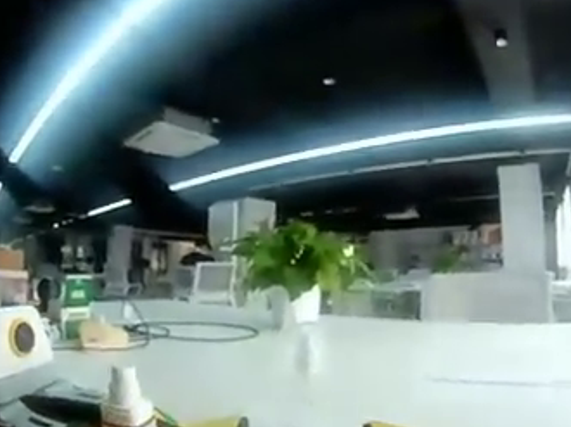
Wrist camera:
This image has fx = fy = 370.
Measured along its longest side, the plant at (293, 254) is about 30.1 centimeters.
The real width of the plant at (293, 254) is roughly 19.4 centimeters.
